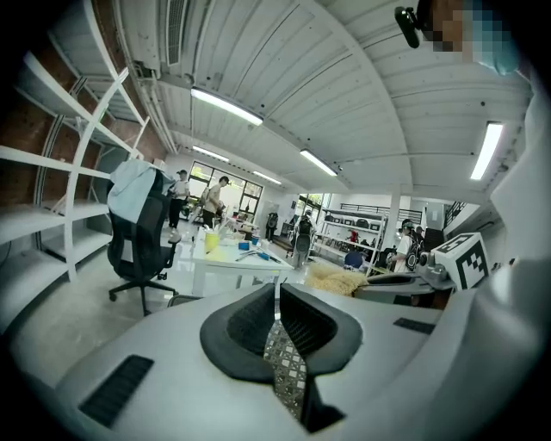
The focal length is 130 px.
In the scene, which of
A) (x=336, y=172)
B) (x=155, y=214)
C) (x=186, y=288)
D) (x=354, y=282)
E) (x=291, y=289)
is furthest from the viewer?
(x=336, y=172)

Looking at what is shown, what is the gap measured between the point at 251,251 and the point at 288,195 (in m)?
4.452

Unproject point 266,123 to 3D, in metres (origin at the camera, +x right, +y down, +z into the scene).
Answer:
(-0.169, -1.811, 2.126)

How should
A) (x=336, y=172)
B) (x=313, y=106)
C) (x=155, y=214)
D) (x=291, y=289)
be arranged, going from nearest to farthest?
(x=291, y=289) < (x=155, y=214) < (x=313, y=106) < (x=336, y=172)

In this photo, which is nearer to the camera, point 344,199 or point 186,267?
point 186,267

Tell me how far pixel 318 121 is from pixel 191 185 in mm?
4641

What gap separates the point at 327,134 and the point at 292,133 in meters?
0.736

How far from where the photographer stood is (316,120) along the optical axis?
186.7 cm

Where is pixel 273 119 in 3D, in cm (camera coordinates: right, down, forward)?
(-4.0, -192.4, 213.4)

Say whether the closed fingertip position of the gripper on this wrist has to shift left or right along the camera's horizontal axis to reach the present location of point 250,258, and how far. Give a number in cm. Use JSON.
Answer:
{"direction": "left", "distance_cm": 16.5}

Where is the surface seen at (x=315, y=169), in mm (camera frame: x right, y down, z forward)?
(1199, -1496, 3646)

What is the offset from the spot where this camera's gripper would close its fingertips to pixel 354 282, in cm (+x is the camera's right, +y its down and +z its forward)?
(9.1, 2.7, 2.9)

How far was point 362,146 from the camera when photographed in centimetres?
206.9

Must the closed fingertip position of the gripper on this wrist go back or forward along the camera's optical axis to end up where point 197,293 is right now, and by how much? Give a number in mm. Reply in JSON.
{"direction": "forward", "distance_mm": 453}

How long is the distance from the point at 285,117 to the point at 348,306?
272.9 centimetres

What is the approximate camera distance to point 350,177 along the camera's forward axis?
136.87 inches

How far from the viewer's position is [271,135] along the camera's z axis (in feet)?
8.725

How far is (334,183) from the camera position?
4231 mm

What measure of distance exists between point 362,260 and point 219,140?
4.981m

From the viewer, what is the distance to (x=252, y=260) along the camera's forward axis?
76.4 cm

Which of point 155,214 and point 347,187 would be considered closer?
point 155,214

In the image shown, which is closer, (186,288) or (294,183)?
(186,288)

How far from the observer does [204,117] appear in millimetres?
2323

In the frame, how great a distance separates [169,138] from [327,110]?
12.937 feet

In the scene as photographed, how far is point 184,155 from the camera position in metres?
3.917

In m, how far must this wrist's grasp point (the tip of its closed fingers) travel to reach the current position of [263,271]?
0.687

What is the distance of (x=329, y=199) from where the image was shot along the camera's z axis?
500.5 cm
